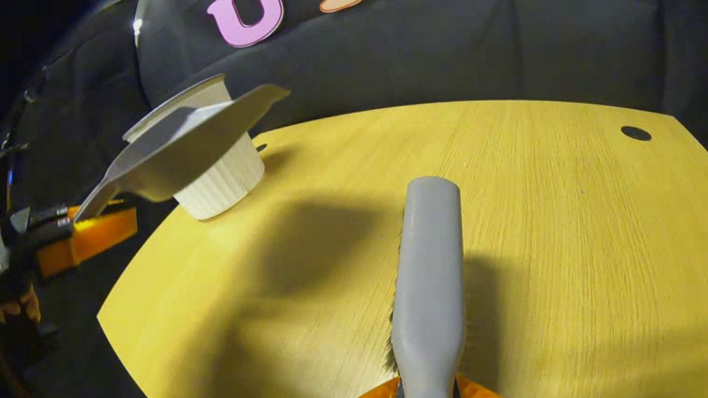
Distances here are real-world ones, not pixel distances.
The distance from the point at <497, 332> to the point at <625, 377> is 9.6 cm.
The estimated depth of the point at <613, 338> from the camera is 11.4 cm.
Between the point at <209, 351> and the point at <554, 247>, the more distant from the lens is the point at <209, 351>.
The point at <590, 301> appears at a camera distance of 14.3 cm.
